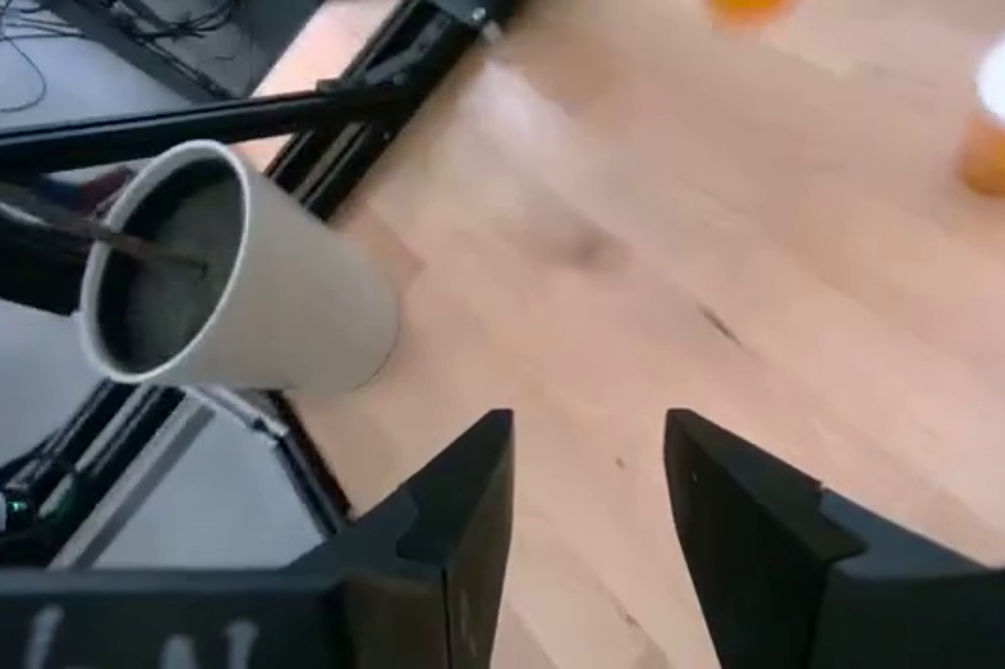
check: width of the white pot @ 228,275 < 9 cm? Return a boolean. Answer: false
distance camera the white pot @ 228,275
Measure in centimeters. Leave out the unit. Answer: 33.0
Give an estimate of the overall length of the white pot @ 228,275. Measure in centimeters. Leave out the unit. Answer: 18.3
